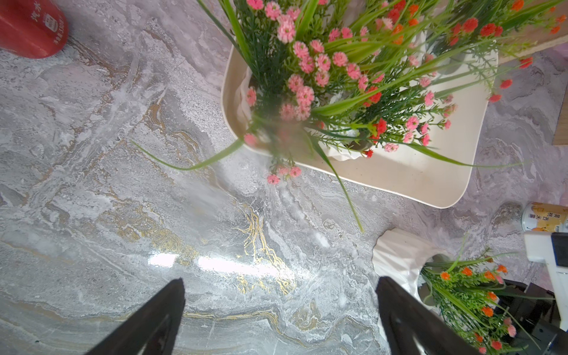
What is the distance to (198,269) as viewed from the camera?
270 millimetres

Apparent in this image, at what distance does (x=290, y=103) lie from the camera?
0.427 feet

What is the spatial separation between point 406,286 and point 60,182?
17.97 inches

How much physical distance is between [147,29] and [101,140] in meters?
0.133

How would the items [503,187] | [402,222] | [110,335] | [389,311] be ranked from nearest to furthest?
[110,335]
[389,311]
[402,222]
[503,187]

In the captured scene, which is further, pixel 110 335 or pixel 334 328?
pixel 334 328

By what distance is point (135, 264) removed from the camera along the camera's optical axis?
0.248 m

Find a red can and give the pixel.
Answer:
[31, 28]

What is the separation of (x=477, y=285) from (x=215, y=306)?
329 mm

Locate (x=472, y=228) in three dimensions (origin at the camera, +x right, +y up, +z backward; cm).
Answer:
(40.3, -10.8, -42.2)

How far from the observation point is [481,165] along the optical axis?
415 mm

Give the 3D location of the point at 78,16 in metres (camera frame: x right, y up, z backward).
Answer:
(-0.220, 0.160, -0.215)

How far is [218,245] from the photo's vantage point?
0.275 meters

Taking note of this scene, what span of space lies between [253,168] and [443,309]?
31.1 centimetres

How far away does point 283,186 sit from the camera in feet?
0.971

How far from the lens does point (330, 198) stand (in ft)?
1.050

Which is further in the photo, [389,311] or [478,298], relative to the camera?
[478,298]

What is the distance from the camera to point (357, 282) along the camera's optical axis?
348mm
